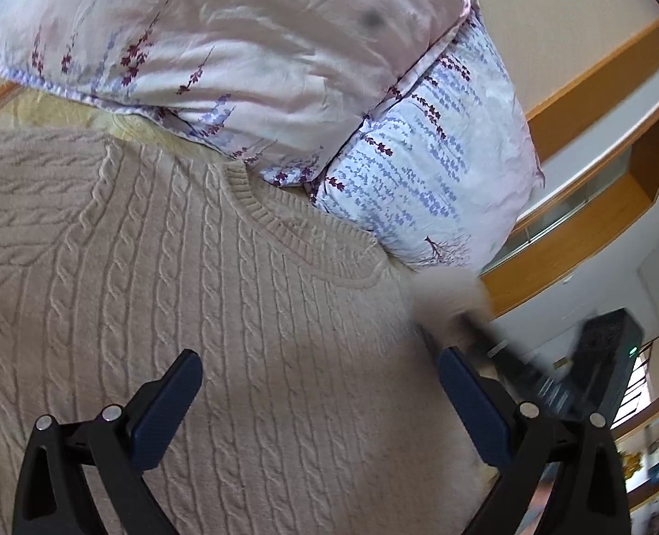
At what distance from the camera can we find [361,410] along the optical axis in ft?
0.663

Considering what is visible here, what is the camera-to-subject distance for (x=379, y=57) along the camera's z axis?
0.764ft

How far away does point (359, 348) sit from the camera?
0.243 metres

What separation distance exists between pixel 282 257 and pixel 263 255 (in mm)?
21

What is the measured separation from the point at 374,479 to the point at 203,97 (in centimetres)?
32.8

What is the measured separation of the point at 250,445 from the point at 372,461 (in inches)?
4.07

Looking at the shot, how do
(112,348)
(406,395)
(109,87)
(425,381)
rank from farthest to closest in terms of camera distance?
(425,381), (406,395), (109,87), (112,348)

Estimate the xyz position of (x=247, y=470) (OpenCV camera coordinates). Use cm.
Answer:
(-4.2, 10.5, 11.6)

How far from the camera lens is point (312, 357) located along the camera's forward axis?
19.8 cm

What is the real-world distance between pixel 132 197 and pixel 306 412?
17.9 centimetres

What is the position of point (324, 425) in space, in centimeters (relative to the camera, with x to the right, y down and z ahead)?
(-0.3, 10.5, 17.0)

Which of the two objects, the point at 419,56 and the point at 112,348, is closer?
the point at 112,348

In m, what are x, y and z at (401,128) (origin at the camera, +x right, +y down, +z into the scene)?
(0.084, -0.160, 0.296)

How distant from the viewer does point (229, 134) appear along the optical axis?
0.220 meters

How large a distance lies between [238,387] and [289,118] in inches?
8.65

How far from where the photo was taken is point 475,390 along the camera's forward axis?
7.9 cm

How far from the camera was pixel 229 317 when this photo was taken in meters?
0.165

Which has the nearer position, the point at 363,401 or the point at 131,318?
the point at 131,318

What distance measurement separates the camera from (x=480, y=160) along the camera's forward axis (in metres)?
0.344

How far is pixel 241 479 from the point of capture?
0.111 m

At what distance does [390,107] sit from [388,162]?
0.246ft

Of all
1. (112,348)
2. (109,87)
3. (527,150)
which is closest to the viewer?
(112,348)
